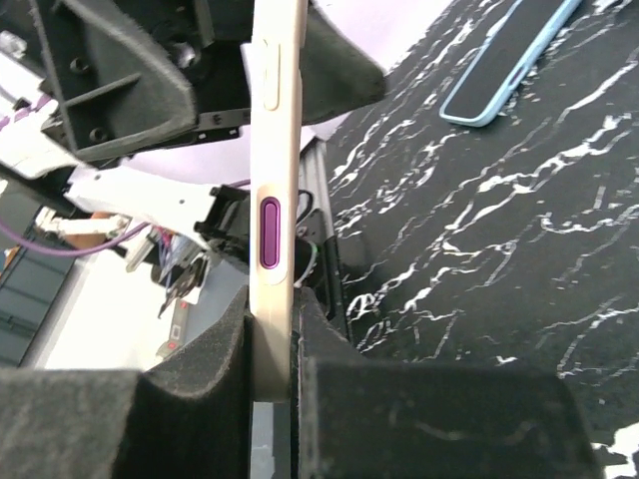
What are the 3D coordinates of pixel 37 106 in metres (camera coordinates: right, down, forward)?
(-0.294, -0.139, 0.434)

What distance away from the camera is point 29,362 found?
6.533ft

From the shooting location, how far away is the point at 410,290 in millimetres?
395

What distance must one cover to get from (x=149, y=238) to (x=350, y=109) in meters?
1.313

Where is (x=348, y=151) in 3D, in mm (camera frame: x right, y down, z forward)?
(42, -130, 640)

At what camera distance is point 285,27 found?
0.348 ft

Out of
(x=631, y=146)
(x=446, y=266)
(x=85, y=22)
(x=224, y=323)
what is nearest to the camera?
(x=224, y=323)

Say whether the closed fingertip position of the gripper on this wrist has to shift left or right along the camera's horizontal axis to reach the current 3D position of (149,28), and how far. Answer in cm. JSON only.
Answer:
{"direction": "left", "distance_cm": 7.3}

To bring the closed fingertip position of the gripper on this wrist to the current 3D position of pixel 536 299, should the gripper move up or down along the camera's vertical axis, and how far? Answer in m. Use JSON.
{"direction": "down", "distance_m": 0.021}

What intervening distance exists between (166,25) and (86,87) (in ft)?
0.218

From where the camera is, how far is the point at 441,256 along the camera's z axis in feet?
1.260

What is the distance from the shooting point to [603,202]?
11.50 inches

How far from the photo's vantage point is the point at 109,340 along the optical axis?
5.499 ft

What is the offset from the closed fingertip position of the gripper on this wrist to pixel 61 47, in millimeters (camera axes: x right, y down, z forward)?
(-93, -100, 27)

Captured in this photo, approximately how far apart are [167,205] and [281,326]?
1.412ft

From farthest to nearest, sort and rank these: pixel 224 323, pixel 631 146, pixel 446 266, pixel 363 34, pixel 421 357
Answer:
1. pixel 363 34
2. pixel 446 266
3. pixel 421 357
4. pixel 631 146
5. pixel 224 323

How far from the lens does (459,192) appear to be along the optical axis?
40.6cm

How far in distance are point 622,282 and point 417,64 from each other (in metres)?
0.437

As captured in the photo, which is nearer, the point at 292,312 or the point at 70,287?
the point at 292,312

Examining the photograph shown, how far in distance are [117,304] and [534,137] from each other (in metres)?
1.780

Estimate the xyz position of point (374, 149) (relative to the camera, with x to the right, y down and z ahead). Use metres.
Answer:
(0.072, -0.119, 0.578)

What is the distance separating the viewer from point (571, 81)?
366 millimetres

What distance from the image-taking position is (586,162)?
0.317 meters

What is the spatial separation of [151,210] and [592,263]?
1.406 ft

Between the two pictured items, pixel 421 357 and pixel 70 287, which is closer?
pixel 421 357

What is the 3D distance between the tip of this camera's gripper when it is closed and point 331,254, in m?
0.382

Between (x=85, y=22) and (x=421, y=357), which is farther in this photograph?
(x=421, y=357)
